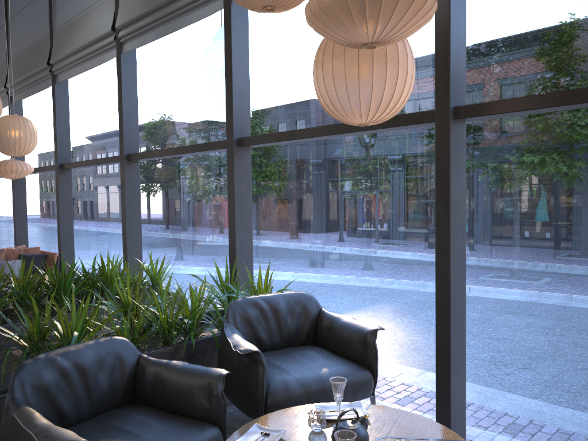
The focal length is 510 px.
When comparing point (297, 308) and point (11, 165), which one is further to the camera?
point (11, 165)

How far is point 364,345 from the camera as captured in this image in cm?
325

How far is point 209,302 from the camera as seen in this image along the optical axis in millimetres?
3646

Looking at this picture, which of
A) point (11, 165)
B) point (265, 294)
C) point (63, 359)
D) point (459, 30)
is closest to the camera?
point (63, 359)

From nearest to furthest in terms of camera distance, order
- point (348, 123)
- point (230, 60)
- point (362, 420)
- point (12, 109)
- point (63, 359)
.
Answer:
point (362, 420)
point (348, 123)
point (63, 359)
point (230, 60)
point (12, 109)

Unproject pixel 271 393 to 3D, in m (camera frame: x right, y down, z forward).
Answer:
(-0.13, 0.98, 2.89)

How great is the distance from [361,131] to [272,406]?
1.90m

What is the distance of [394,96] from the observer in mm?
2208

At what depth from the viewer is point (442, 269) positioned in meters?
3.09

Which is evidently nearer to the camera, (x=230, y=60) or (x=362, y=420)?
(x=362, y=420)

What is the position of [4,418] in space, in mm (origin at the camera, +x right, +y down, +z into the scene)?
(-1321, 904, 2322)

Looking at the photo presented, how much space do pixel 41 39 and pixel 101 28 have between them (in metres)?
2.19

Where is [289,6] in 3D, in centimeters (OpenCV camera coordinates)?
(-2, -90, 213)

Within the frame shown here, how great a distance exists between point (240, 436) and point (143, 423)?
57cm

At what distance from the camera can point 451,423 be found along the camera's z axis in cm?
311

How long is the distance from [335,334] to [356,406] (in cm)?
90

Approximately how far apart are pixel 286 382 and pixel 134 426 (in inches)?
34.3

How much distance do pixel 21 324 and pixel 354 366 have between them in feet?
8.84

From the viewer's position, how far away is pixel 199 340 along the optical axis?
3500 mm

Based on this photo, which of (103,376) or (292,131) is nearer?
(103,376)

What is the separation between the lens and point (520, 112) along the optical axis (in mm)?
2816

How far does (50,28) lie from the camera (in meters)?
7.35

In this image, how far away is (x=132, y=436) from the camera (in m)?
2.44
